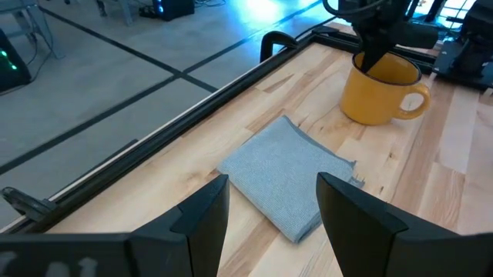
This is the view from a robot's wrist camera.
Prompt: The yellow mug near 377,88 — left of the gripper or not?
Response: No.

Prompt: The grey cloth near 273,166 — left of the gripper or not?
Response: No.

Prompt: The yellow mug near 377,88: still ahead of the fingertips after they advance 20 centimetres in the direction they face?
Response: Yes.

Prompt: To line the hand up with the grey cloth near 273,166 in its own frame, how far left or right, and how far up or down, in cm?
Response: It's 2.4 centimetres to the right and 10.3 centimetres down.

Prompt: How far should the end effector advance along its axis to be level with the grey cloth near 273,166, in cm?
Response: 23.3 centimetres in the pointing direction.

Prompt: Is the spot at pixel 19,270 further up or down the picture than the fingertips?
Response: In the picture, the spot at pixel 19,270 appears further down.

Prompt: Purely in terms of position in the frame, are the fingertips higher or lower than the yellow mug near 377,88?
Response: The fingertips are lower in the frame.

